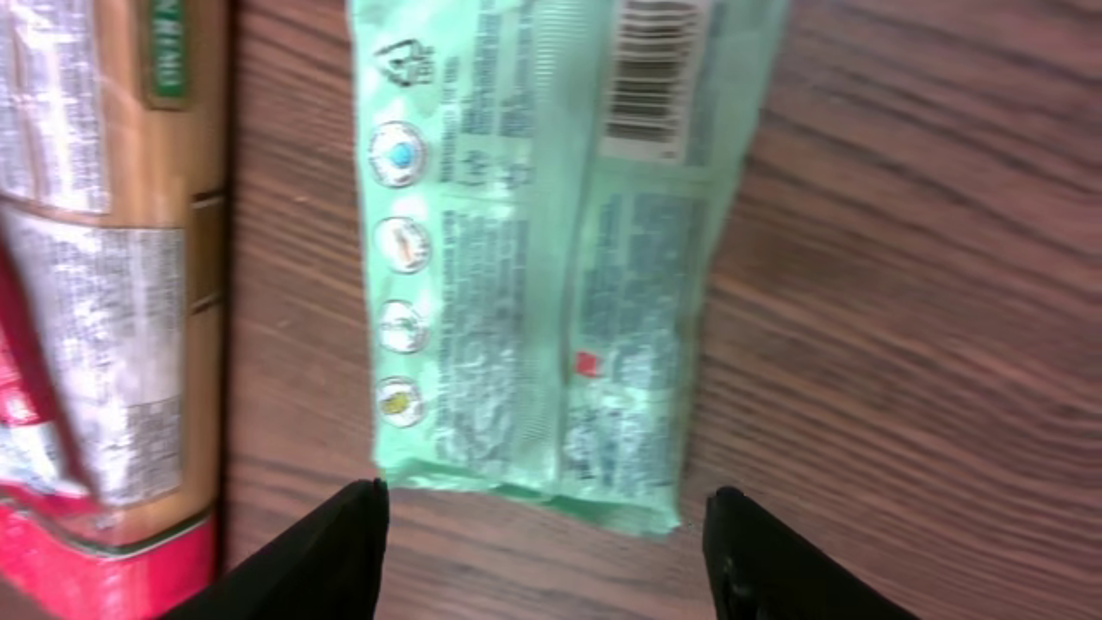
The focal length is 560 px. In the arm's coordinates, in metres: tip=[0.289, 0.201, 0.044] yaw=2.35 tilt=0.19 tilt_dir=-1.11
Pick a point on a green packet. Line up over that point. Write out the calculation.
Green packet: pixel (536, 278)
Spot straight below the gripper: (580, 384)
Error right in the image ≈ -0.011 m
Error up in the image ≈ 0.026 m
Image right, in the arm's axes = (cos(yaw), sin(yaw)) = (cos(2.35), sin(2.35)) = (-0.703, 0.711)
Image up, in the arm's axes = (-sin(yaw), cos(yaw)) = (-0.711, -0.703)
Move = error right × image right + error up × image up = -0.011 × (-0.703, 0.711) + 0.026 × (-0.711, -0.703) = (-0.011, -0.026) m
Target = tip + move = (0.289, 0.201) + (-0.011, -0.026) = (0.278, 0.175) m
Length of the move = √((-0.011)² + (-0.026)²) = 0.028 m
Lined up to begin with (within 0.02 m)? 0.028 ≥ 0.02, so no
